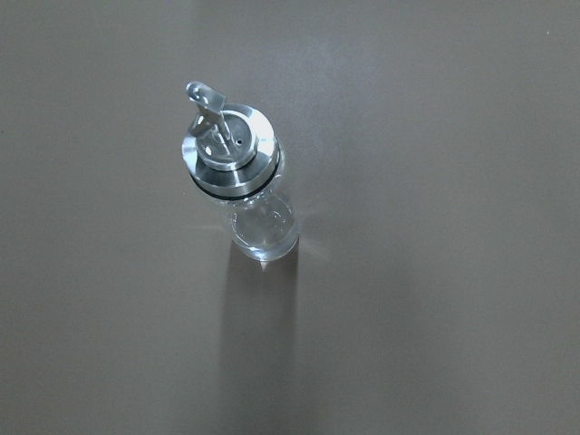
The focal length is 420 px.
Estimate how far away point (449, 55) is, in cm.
42.8
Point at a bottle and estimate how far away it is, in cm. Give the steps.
Location: (234, 158)
Edges: (199, 188), (281, 145)
Size in the image = √((281 − 199)² + (188 − 145)²) = 93 px
Actual size ≈ 5.1 cm
Distance = focal length × actual size / size in the image = 420 × 5.1 / 93 = 23.0 cm
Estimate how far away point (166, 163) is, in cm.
40.6
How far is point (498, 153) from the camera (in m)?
0.40
